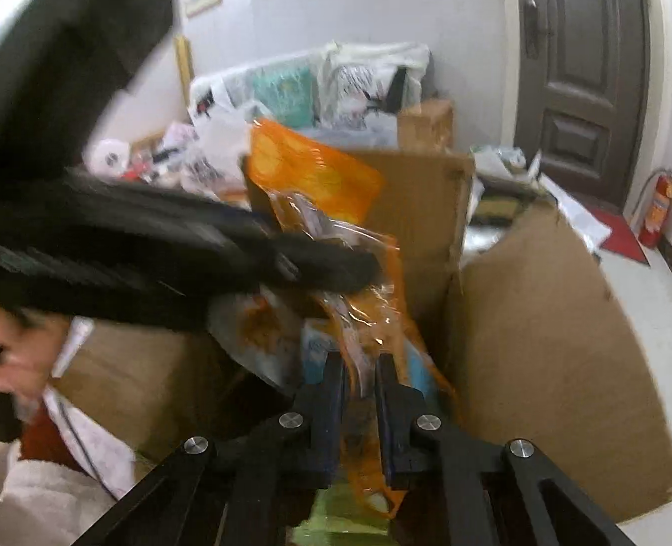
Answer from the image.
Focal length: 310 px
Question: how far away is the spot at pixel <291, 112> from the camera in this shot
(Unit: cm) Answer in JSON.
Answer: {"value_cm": 155.8}

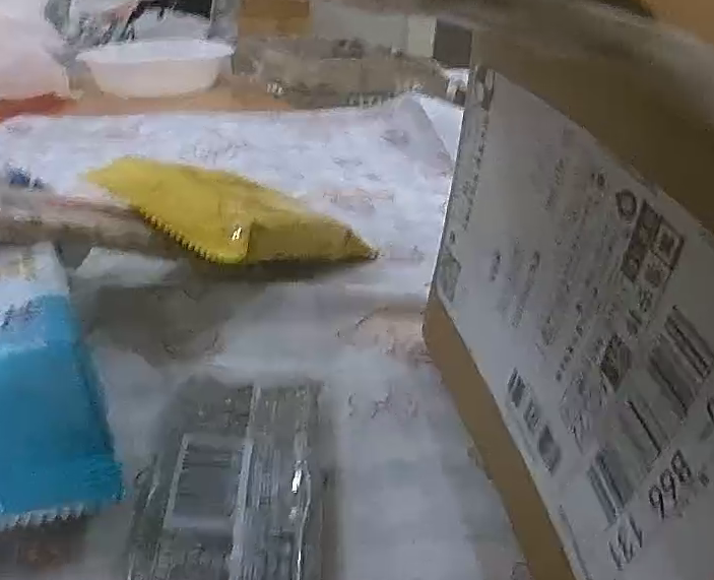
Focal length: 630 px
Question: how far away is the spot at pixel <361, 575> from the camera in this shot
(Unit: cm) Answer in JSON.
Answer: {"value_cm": 13.3}

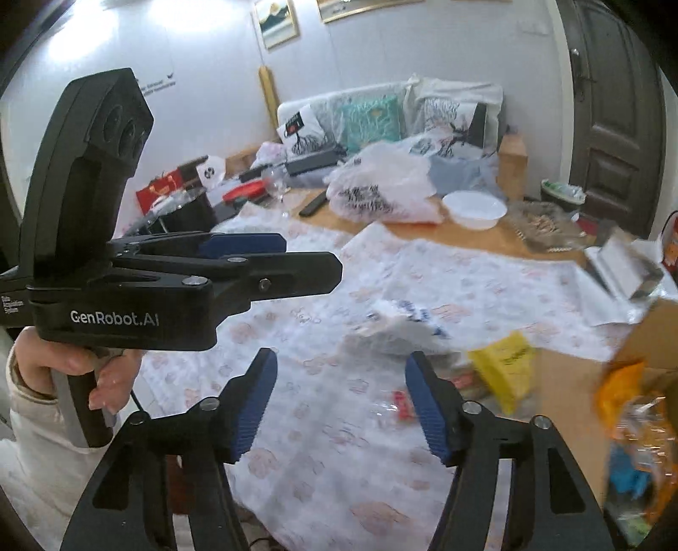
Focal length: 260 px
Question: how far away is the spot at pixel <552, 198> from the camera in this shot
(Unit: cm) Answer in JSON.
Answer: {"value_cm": 91.6}

